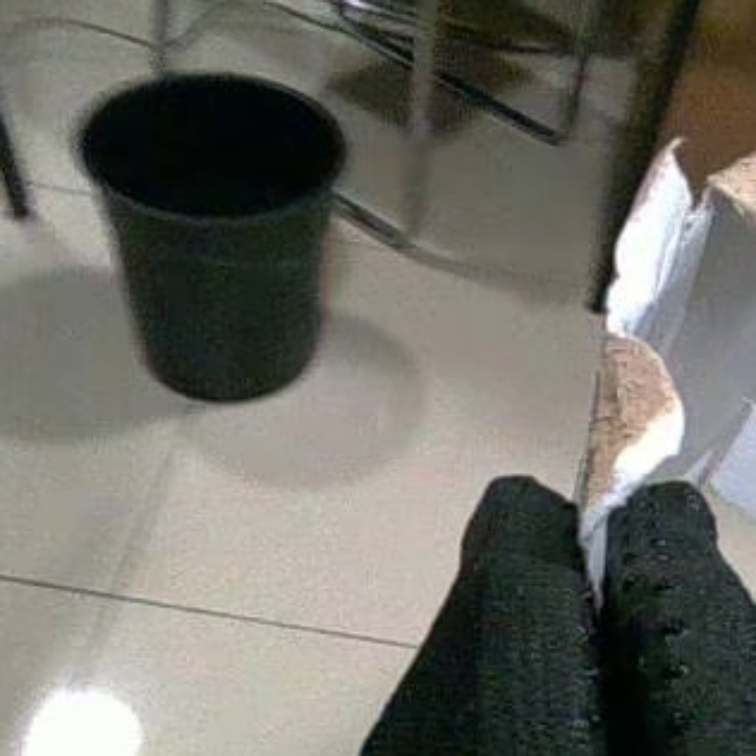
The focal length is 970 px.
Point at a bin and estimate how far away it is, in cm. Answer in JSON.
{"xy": [218, 230], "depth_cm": 82.3}
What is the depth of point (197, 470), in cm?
94.6
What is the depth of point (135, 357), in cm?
102.3
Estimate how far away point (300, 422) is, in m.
1.005
